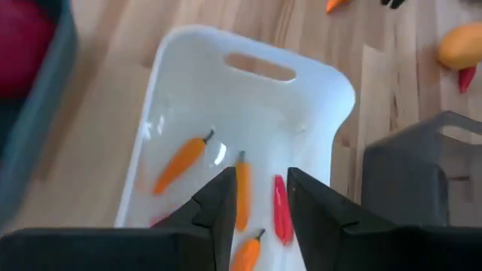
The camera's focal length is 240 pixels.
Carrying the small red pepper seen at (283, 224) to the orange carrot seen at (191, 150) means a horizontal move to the left in the frame.
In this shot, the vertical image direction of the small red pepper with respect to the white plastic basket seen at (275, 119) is down.
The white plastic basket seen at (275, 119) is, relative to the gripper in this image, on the right.
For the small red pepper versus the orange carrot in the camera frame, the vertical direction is down.
